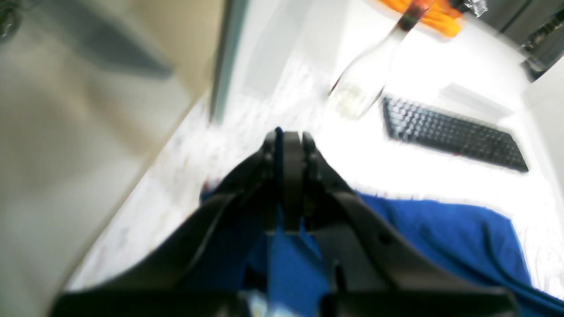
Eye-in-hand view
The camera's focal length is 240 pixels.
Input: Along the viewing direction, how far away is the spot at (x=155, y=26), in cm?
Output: The depth is 50.7 centimetres.
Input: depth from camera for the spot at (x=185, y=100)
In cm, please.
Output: Its depth is about 43.1 centimetres.
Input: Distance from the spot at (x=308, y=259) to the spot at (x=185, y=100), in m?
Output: Estimated: 0.340 metres.
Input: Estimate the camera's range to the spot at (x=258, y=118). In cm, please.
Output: It's about 46.1 centimetres away.
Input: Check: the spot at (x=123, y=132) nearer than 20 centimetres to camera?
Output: nope
